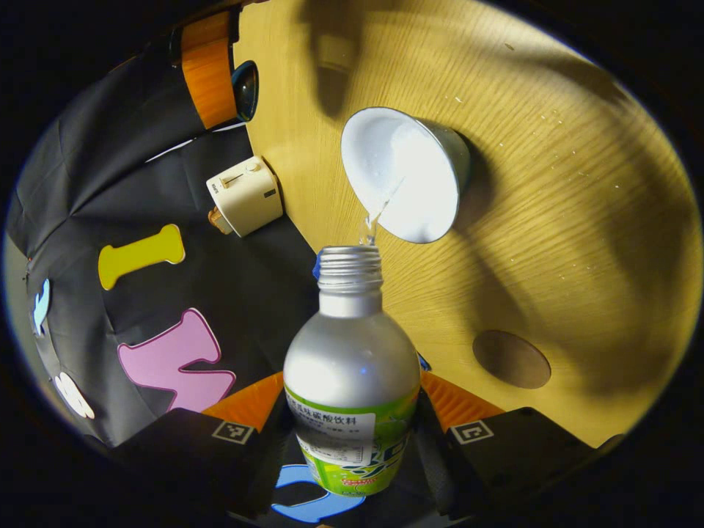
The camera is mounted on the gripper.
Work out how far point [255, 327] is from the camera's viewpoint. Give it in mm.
roughly 423 mm
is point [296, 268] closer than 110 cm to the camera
yes
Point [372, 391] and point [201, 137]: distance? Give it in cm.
roughly 78.1 cm
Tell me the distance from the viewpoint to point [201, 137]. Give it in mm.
roughly 491 mm
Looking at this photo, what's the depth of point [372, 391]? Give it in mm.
roughly 73 mm
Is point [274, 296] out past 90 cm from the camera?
no
